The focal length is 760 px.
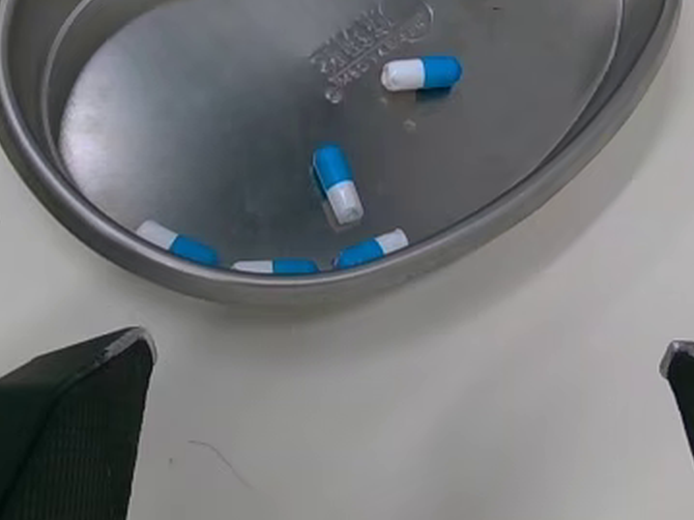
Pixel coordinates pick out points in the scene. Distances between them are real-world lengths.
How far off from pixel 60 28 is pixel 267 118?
5.2 cm

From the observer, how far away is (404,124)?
189mm

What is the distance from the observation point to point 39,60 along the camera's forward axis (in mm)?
174

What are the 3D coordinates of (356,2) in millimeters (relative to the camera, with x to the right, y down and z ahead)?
(2, -65, 196)

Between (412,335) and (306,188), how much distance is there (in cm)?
4.3

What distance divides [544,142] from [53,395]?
146mm

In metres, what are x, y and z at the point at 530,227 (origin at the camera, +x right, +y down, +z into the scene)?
(0.045, -0.008, 0.185)

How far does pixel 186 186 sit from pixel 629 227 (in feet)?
0.36

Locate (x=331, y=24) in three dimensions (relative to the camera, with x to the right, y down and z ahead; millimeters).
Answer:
(-4, -59, 193)

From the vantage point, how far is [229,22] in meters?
0.19

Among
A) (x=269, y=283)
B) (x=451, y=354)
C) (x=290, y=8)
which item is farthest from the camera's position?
(x=290, y=8)

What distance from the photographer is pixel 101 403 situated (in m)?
0.08

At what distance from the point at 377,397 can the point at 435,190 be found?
0.171 feet

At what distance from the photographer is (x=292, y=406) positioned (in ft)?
0.53

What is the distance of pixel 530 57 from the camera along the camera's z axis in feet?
0.65

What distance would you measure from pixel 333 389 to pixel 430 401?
0.85 inches

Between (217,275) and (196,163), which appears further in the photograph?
(196,163)

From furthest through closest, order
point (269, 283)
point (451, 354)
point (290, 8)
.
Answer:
point (290, 8) → point (451, 354) → point (269, 283)

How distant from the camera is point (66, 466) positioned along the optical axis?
0.231 feet

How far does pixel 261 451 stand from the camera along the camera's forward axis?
0.16 metres

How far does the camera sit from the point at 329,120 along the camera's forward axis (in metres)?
0.19

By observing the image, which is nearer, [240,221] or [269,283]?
[269,283]
